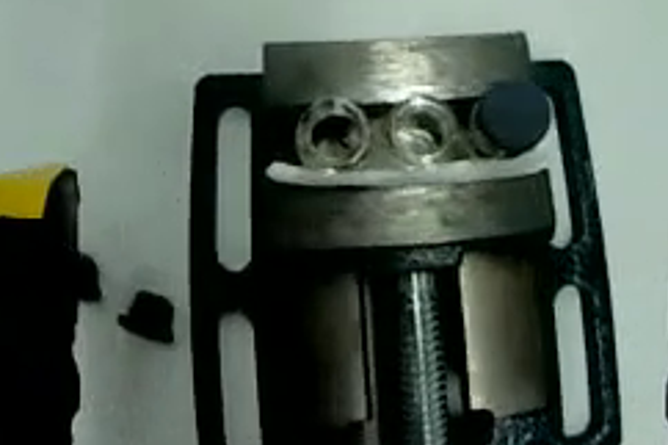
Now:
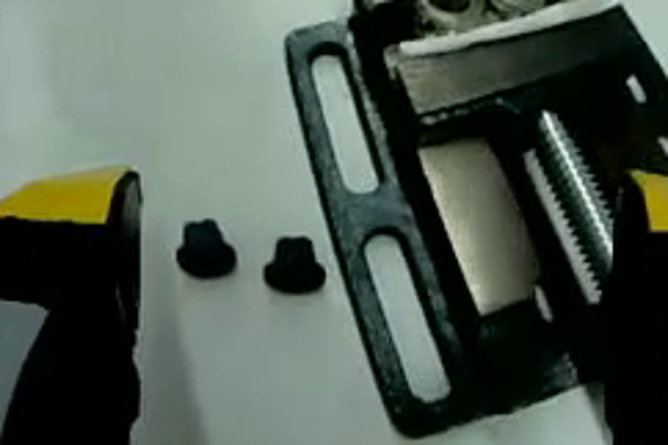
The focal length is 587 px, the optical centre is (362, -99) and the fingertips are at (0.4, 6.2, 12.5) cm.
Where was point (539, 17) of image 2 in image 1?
[442, 171]
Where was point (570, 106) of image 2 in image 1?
[454, 265]
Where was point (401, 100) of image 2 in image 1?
[268, 217]
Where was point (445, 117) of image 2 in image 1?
[305, 257]
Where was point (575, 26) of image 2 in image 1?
[483, 187]
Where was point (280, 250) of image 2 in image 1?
[141, 300]
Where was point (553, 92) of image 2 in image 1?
[435, 257]
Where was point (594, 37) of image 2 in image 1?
[503, 205]
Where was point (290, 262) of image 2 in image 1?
[149, 314]
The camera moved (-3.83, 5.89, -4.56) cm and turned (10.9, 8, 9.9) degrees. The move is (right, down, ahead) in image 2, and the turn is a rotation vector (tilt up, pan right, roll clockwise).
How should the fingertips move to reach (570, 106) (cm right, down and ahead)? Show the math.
Match in image 1: (454, 265)
Lens distortion: too large to triangulate
Depth ≈ 16.7 cm
Right of the camera ≈ 6.5 cm
Down from the camera ≈ 6.4 cm
From the fingertips = (right, down, depth) − fingertips = (6.5, 6.4, 16.7) − (0.4, 6.2, 12.5) = (6.1, 0.2, 4.2) cm
Between the fingers? no
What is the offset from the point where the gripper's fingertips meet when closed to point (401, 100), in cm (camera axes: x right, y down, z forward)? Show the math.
Match in image 1: (268, 217)
Lens distortion: too large to triangulate
Depth ≈ 16.7 cm
Right of the camera ≈ 1.2 cm
Down from the camera ≈ 5.9 cm
From the fingertips = (right, down, depth) − fingertips = (1.2, 5.9, 16.7) − (0.4, 6.2, 12.5) = (0.8, -0.3, 4.2) cm
Between the fingers? no
